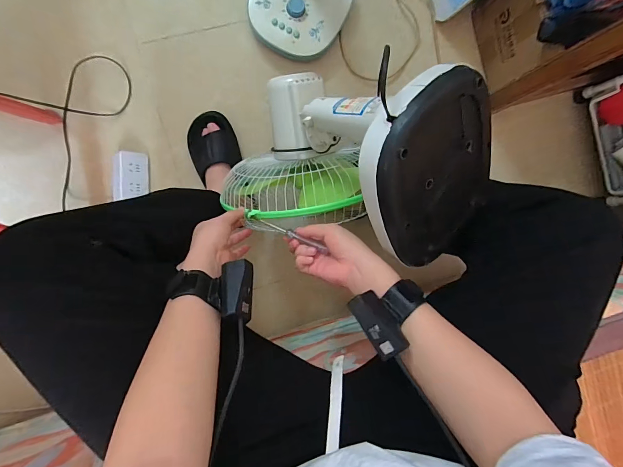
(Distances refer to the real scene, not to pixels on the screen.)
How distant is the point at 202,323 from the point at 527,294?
0.42 metres

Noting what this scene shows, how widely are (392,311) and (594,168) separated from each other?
0.81 m

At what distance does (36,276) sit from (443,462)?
0.44m

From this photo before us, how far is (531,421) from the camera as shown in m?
0.28

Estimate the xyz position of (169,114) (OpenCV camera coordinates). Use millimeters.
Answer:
(-316, -265, 742)

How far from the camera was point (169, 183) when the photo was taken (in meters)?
0.74

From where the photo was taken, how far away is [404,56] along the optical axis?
781 mm

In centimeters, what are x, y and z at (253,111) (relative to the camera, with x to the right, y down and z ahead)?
(-13.4, -27.9, 76.2)

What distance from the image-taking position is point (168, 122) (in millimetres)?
743

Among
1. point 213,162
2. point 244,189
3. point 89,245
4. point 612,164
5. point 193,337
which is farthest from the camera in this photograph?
point 612,164

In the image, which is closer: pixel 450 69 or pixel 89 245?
pixel 450 69

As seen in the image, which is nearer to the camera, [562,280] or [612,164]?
[562,280]

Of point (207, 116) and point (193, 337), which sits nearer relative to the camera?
point (193, 337)

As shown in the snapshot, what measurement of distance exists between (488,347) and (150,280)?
0.46 metres

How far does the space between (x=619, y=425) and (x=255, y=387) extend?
0.58 m

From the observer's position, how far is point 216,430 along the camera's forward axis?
30.1 centimetres

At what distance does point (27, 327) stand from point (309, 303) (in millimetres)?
590

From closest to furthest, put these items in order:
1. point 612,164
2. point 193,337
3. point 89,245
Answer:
point 193,337 → point 89,245 → point 612,164

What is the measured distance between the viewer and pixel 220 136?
70.8 centimetres

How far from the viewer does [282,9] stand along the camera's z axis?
72.2 cm

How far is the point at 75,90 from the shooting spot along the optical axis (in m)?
0.71

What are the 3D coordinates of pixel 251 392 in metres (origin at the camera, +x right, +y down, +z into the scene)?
(-0.070, 0.187, 0.392)

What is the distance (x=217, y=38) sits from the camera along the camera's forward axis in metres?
0.74
